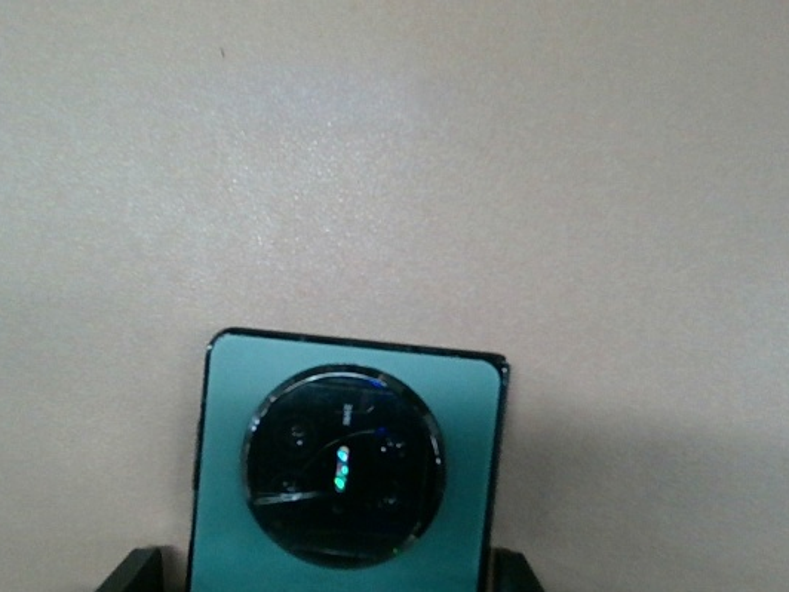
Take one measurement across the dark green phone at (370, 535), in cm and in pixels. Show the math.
Physical size: about 7.0 cm
Opposite edges: (194, 518), (486, 547)
Size in the image = sqrt((486 - 194)^2 + (547 - 518)^2) = 293 px
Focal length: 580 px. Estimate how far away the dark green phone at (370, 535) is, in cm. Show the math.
Distance from the camera = focal length * physical size / size in the image = 580 * 7.0 / 293 = 13.9 cm
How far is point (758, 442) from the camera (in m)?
0.141
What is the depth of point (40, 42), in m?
0.148
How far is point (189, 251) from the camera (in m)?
0.147
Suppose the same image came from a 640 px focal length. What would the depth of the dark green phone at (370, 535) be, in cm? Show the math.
Distance from the camera = focal length * physical size / size in the image = 640 * 7.0 / 293 = 15.3 cm
